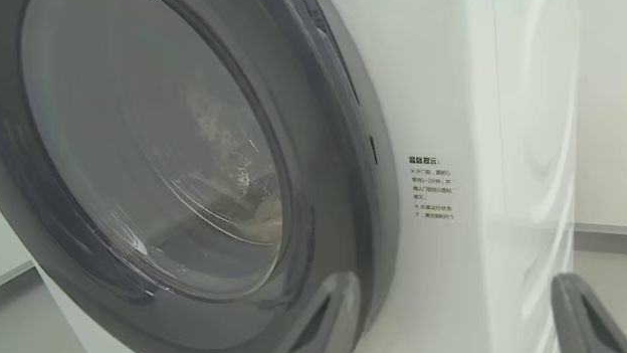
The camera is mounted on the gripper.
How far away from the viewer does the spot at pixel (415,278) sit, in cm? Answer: 37.8 cm or so.
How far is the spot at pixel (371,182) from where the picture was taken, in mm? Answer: 334 mm.
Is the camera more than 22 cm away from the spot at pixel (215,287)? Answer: Yes.
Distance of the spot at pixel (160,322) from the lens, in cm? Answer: I'd say 54.7 cm.
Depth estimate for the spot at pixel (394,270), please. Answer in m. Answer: 0.372 m.
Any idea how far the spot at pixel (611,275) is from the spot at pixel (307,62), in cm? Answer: Close to 86.6 cm.
